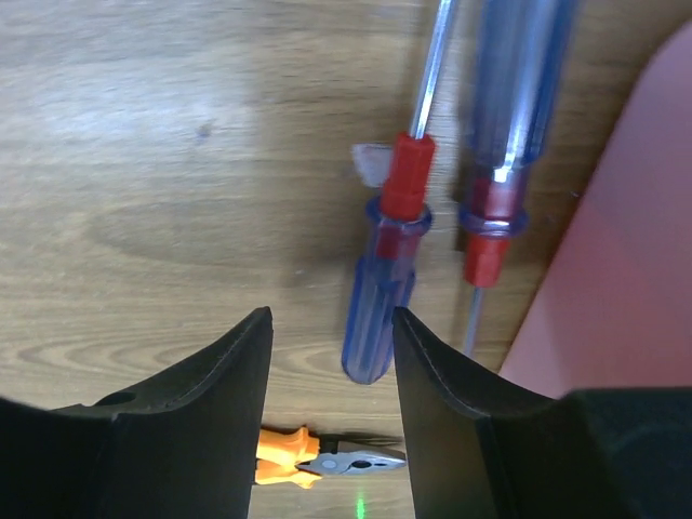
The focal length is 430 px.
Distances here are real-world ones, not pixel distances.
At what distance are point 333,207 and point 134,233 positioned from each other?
0.070 metres

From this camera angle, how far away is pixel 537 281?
160 mm

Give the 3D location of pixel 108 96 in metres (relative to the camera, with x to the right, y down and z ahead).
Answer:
(-0.067, -0.046, 0.117)

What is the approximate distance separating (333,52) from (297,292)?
87mm

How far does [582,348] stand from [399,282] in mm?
59

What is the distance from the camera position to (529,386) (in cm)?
16.1

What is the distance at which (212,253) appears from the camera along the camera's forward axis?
0.152 metres

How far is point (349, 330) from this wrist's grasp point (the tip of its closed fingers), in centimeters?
1.5

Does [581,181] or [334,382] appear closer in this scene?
[581,181]

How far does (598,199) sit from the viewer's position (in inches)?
4.91

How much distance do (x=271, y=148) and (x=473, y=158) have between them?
6.1 cm

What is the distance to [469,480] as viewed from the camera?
60 millimetres

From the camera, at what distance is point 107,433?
4.9 cm

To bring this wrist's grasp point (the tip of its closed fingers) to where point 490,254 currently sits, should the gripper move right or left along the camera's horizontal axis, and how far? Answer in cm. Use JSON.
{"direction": "right", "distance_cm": 5.0}

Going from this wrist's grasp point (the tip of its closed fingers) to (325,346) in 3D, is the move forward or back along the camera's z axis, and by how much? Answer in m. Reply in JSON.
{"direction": "forward", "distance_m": 0.035}

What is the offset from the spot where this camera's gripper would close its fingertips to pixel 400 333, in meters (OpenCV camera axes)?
(0.022, 0.002, -0.021)

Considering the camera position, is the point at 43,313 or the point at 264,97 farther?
the point at 43,313

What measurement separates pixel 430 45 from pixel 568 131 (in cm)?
4.8

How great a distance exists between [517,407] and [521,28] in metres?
0.079

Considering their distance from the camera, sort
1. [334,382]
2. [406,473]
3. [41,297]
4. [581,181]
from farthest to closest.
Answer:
[406,473], [334,382], [41,297], [581,181]

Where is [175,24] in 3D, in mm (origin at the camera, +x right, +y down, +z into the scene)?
(-44, -60, 106)

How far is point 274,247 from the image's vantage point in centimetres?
15.0

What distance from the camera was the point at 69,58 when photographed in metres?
0.111

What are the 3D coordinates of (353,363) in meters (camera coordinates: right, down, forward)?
(0.002, 0.040, 0.166)

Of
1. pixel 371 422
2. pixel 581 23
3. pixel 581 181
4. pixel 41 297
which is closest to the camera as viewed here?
pixel 581 23

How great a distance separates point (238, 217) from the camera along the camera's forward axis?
0.467 ft

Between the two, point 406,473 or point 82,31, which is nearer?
point 82,31
